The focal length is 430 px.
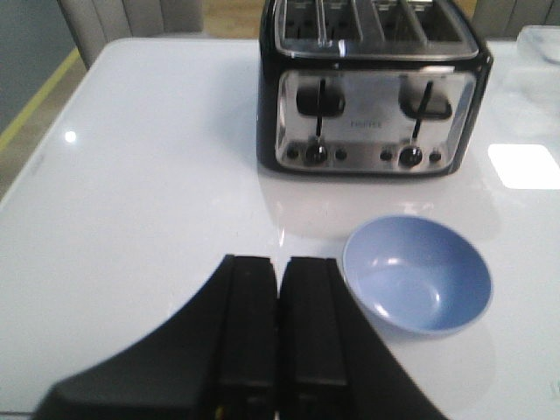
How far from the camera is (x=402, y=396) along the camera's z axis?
68 mm

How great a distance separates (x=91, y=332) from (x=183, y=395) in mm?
402

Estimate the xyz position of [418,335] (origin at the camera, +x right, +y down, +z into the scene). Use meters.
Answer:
(0.117, 0.123, 0.366)

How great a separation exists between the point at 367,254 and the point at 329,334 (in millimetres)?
377

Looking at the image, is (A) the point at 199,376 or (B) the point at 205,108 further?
(B) the point at 205,108

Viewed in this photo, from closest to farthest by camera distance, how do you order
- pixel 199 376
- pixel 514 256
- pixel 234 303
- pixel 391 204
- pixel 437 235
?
pixel 199 376 → pixel 234 303 → pixel 437 235 → pixel 514 256 → pixel 391 204

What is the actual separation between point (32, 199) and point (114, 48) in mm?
406

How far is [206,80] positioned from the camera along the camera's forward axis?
0.744 metres

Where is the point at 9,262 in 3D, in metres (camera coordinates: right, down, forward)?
(-0.295, 0.078, 0.470)

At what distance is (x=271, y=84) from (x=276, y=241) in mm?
175

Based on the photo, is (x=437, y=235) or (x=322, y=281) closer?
(x=322, y=281)

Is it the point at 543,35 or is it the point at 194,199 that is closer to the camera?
the point at 194,199

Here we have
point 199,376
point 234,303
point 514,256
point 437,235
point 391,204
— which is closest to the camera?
point 199,376

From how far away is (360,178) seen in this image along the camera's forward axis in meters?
0.564

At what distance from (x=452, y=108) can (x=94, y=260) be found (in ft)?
1.404

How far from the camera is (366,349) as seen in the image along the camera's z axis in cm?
7.9

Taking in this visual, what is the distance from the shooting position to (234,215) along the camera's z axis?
0.517 metres

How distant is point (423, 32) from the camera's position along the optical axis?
498 millimetres

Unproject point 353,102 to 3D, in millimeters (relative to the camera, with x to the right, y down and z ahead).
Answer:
(81, -98, 481)

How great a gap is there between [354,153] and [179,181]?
22.8 centimetres

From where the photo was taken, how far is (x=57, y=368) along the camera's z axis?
386mm

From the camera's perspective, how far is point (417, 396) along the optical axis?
0.224 feet

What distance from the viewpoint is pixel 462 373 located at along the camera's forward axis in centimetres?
38.4
